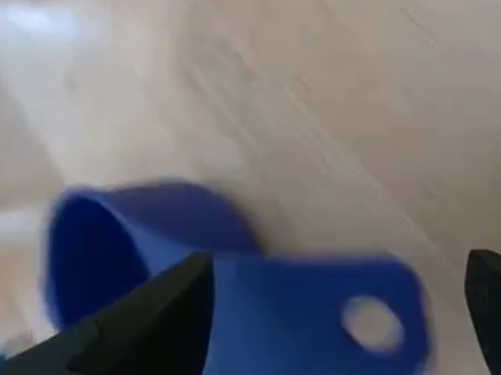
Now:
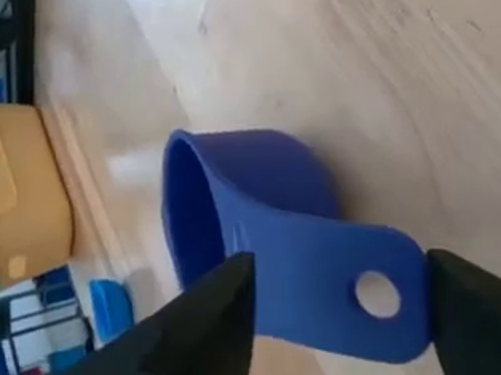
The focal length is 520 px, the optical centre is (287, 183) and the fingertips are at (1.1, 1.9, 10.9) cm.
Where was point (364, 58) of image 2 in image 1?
[219, 115]
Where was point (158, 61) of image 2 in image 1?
[25, 117]
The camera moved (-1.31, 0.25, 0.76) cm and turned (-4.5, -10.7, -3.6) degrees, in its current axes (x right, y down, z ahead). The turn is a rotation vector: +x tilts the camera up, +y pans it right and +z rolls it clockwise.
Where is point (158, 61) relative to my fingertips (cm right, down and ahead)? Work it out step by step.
Match in image 1: (25, 117)
Lens distortion: small, but the parallax is too slight for a reliable depth
Depth ≈ 29.3 cm
Right of the camera = (x - centre x) * depth / focal length = (158 - 287) * 29.3 / 520 = -7.3 cm
Down from the camera = (y - centre y) * depth / focal length = (61 - 183) * 29.3 / 520 = -6.9 cm
Offset = (right, down, depth) - fingertips = (-7.3, -6.9, 29.3) - (1.1, 1.9, 10.9) = (-8.4, -8.8, 18.4) cm
Between the fingers? no
